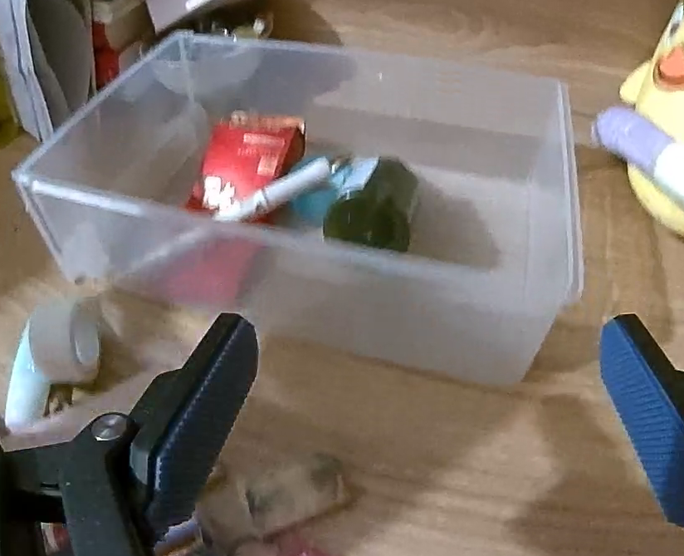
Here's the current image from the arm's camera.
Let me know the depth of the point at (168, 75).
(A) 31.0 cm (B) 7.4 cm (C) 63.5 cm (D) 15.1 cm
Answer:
A
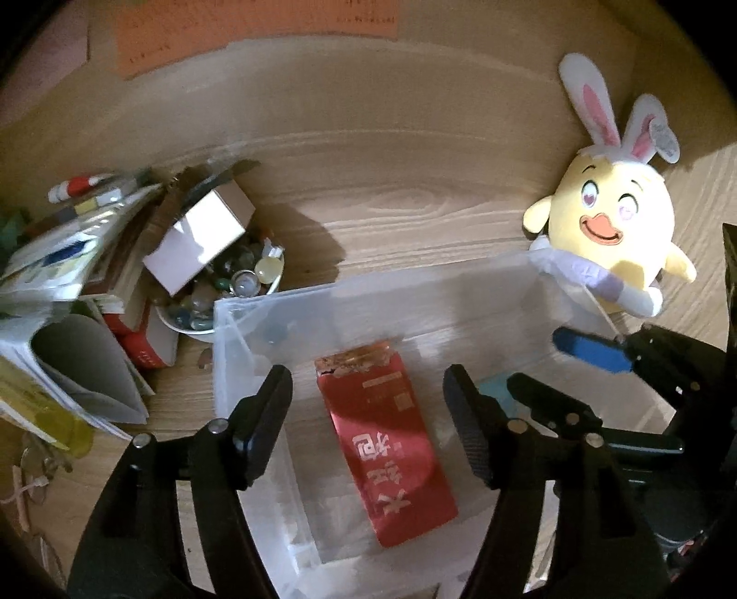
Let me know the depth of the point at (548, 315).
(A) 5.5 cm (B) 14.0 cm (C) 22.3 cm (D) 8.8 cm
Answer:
C
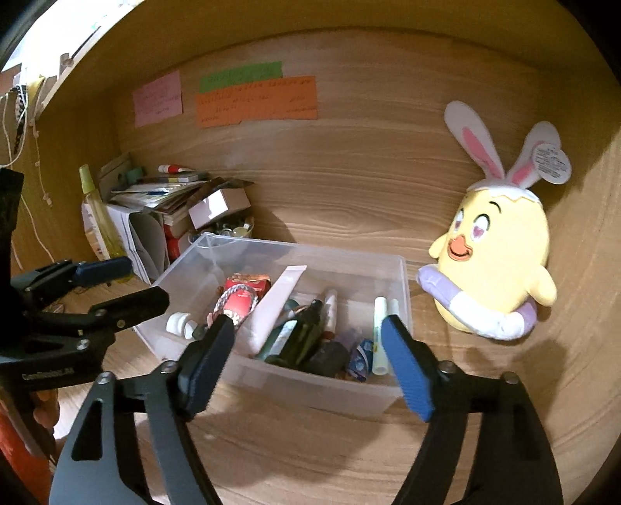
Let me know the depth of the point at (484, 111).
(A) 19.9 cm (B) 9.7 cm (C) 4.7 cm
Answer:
A
